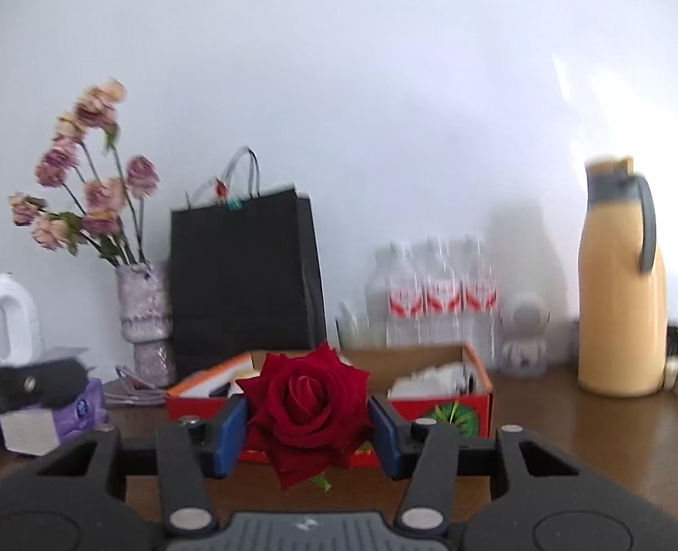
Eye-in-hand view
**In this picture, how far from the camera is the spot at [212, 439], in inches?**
About 3.6 in from the camera.

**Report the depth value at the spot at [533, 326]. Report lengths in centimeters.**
Its depth is about 57.8 cm.

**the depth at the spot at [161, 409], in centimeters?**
Its depth is about 54.8 cm.

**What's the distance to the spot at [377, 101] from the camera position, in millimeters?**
About 689 mm.

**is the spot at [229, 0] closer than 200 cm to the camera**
yep

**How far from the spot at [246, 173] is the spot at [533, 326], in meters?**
Roughly 0.577 m in a straight line.

